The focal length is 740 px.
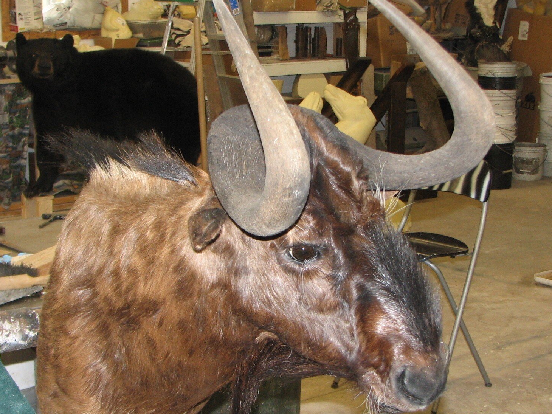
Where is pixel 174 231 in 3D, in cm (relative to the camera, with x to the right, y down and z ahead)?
(-19, 5, 138)

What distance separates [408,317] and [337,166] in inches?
11.5

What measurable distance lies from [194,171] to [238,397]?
47cm

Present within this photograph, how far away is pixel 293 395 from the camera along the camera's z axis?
9.05 ft

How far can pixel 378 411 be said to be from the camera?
129 centimetres

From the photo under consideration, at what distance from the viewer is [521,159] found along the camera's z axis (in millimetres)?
8214

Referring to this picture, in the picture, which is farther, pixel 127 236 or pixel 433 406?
pixel 433 406

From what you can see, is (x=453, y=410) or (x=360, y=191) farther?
(x=453, y=410)

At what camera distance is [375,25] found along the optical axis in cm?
843

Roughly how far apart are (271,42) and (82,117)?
8.75 feet

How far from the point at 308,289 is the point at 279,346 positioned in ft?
0.54

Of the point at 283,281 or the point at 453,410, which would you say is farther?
the point at 453,410

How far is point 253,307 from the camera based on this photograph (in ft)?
4.40

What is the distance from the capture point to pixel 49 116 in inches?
226

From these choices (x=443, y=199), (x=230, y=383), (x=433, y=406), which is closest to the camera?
(x=230, y=383)

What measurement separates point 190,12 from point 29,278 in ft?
17.1

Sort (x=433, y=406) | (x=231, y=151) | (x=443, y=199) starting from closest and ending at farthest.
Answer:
(x=231, y=151)
(x=433, y=406)
(x=443, y=199)

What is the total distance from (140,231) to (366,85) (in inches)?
270

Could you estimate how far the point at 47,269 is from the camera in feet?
7.96

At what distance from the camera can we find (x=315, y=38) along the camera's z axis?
26.1 ft

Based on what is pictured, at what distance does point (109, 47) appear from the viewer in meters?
6.83

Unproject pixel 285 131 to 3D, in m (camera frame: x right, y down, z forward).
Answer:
(0.01, -0.11, 1.11)

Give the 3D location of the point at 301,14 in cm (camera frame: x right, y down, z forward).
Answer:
(26, -196, 759)
